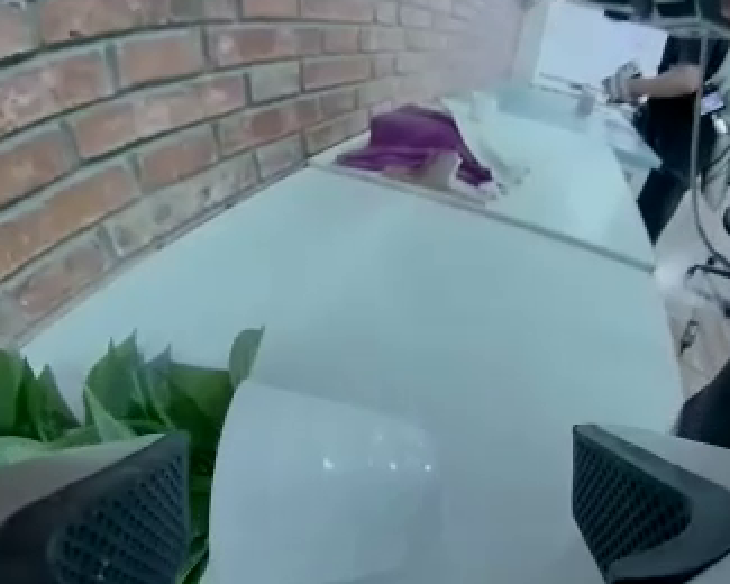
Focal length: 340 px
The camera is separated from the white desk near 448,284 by 15 in.
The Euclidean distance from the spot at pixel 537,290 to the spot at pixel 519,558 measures 11 in.
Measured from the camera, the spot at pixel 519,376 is 11 in away.
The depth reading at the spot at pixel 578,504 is 3 in.
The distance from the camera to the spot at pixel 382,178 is 22 in.
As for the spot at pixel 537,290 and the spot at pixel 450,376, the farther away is the spot at pixel 537,290.
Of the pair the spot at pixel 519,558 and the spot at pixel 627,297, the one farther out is the spot at pixel 627,297.
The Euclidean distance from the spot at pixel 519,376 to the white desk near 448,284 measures 5 in.
